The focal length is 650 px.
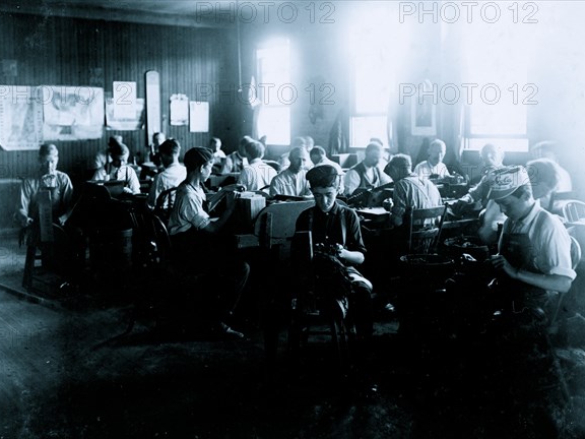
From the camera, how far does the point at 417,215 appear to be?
4.83 metres

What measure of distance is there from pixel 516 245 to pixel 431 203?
6.37 feet

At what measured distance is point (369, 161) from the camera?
7070mm

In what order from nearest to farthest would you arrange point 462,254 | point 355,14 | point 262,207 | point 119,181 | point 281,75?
point 462,254, point 262,207, point 119,181, point 355,14, point 281,75

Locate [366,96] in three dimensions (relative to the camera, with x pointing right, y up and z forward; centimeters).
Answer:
(117, 197, 1040)

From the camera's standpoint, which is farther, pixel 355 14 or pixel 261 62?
pixel 261 62

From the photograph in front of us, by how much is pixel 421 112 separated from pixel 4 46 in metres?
6.80

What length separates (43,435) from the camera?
3.21 meters

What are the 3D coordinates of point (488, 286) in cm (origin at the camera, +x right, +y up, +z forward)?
(105, -36, 349)

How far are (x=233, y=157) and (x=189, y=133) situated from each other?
3395 mm

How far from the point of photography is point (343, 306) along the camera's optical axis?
3.63m

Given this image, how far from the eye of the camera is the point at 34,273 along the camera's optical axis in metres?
6.82

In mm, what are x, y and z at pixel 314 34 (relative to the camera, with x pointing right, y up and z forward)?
(374, 3169, 11155)

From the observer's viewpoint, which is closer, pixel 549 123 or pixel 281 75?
pixel 549 123

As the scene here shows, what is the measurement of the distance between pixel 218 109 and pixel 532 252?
10533 mm

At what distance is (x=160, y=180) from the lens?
20.1 feet

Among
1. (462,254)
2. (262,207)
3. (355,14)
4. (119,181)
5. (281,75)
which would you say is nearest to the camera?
(462,254)

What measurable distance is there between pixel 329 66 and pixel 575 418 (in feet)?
27.5

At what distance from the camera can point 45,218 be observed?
5709 mm

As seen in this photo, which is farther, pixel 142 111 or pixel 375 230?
pixel 142 111

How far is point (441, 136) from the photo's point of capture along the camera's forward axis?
9108mm

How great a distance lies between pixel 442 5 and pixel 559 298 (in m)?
6.36

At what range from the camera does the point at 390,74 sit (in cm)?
981
